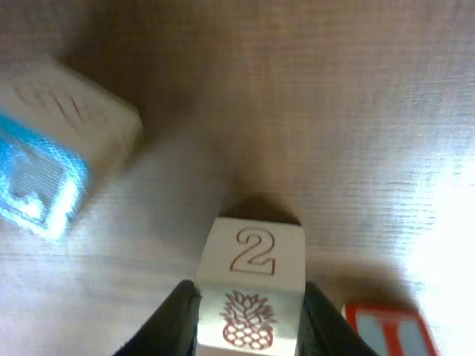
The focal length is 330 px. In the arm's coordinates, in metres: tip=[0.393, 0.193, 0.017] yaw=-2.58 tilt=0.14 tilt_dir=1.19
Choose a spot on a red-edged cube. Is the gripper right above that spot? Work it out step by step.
Red-edged cube: at (390, 328)
Going straight down, the gripper lands at: (245, 298)
Gap right in the image ≈ 0.052 m
Gap up in the image ≈ -0.029 m
Image right, in the arm's axes = (cos(yaw), sin(yaw)) = (cos(-2.58), sin(-2.58)) = (-0.846, -0.533)
Image up, in the arm's axes = (-sin(yaw), cos(yaw)) = (0.533, -0.846)
Move = gap right * image right + gap up * image up = 0.052 * (-0.846, -0.533) + (-0.029) * (0.533, -0.846) = (-0.059, -0.003) m
Target = tip + move = (0.393, 0.193) + (-0.059, -0.003) = (0.334, 0.190) m
Distance to move = sqrt((-0.059)^2 + (-0.003)^2) = 0.059 m
Lined up (within 0.02 m)? 0.059 >= 0.02, so no
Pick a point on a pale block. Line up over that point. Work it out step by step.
Pale block: at (45, 131)
Going straight down, the gripper lands at: (245, 298)
Gap right in the image ≈ -0.044 m
Gap up in the image ≈ 0.050 m
Image right, in the arm's axes = (cos(yaw), sin(yaw)) = (cos(-2.58), sin(-2.58)) = (-0.846, -0.533)
Image up, in the arm's axes = (-sin(yaw), cos(yaw)) = (0.533, -0.846)
Move = gap right * image right + gap up * image up = -0.044 * (-0.846, -0.533) + 0.050 * (0.533, -0.846) = (0.064, -0.019) m
Target = tip + move = (0.393, 0.193) + (0.064, -0.019) = (0.457, 0.174) m
Distance to move = sqrt(0.064^2 + (-0.019)^2) = 0.067 m
Lined up already (within 0.02 m)? 0.067 >= 0.02, so no
